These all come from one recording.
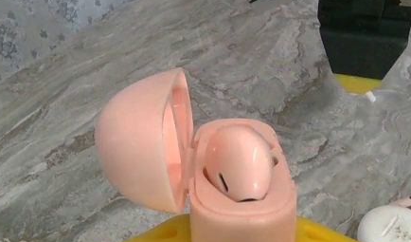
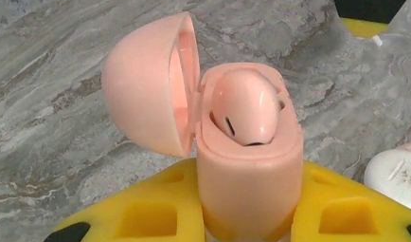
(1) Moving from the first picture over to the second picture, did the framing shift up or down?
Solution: Down
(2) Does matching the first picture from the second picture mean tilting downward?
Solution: No
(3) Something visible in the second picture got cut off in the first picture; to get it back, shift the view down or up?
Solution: Down
